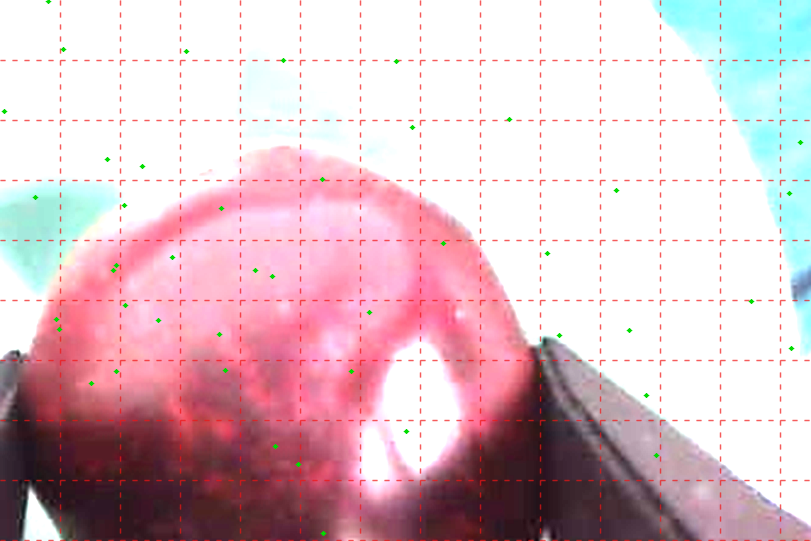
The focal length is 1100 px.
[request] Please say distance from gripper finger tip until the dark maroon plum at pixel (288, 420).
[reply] Estimated at 20 millimetres.
